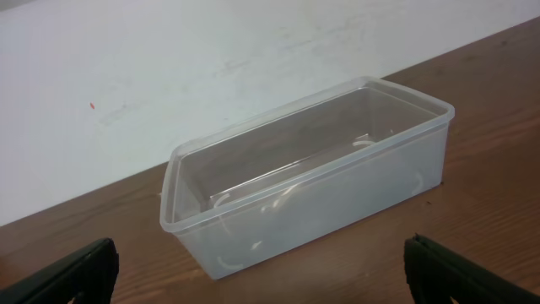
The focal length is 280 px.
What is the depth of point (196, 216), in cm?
25.3
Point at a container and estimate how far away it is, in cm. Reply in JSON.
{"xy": [355, 170], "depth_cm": 27.2}
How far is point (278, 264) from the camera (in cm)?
30.3
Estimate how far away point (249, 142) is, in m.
0.425
